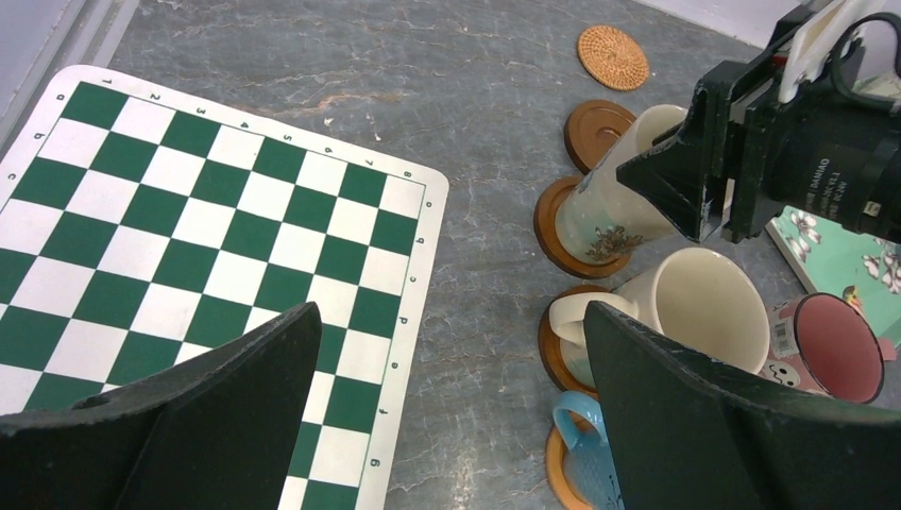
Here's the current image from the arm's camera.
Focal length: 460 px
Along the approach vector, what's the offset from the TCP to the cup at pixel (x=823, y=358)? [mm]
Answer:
Roughly 76 mm.
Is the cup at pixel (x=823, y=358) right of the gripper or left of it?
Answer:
Should be right.
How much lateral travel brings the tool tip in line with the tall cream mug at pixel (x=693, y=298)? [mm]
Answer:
178 mm right, more or less.
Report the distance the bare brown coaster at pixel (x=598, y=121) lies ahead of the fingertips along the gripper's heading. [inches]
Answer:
The bare brown coaster at pixel (x=598, y=121): 14.3 in.
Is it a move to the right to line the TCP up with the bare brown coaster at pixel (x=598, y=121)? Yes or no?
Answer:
yes
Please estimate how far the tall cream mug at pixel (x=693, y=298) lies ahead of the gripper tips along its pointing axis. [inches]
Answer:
Close to 4.4 in.
